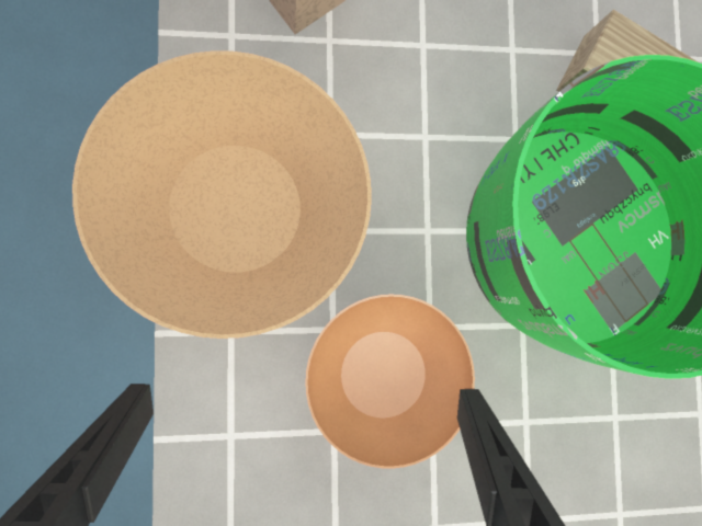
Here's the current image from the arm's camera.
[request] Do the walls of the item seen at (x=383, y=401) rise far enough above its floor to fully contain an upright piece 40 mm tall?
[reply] No.
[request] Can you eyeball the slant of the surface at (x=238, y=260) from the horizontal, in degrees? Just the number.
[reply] 0
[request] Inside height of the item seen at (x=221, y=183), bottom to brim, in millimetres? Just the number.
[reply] 41
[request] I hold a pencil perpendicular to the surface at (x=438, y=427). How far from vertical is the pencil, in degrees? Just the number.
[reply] 54
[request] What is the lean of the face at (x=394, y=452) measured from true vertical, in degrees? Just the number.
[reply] 35
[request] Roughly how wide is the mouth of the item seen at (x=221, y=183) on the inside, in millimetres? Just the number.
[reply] 123
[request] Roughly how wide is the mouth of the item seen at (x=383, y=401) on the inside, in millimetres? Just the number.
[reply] 79
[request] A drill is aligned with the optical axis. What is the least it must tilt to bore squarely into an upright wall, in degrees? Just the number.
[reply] 82
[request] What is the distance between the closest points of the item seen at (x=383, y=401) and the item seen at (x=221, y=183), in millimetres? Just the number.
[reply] 18
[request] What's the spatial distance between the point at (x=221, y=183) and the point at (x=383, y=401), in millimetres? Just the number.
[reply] 138
